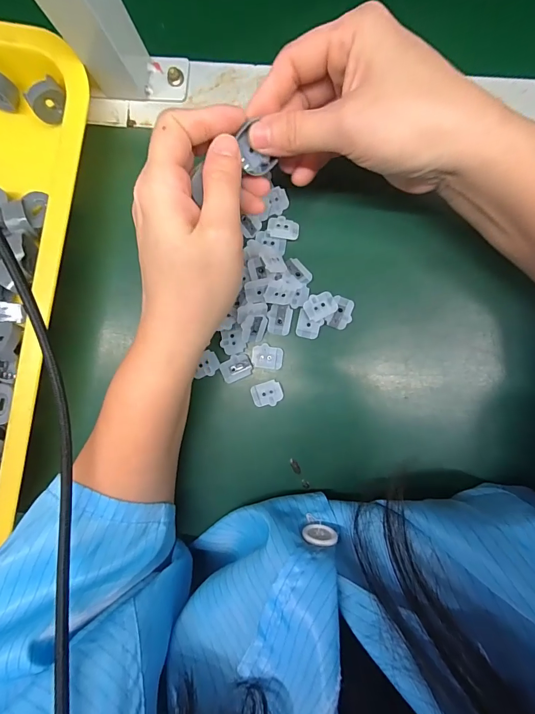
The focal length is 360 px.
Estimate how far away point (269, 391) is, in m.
0.252
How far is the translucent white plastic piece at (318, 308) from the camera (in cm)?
24.6
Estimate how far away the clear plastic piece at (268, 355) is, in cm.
25.4
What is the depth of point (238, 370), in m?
0.255
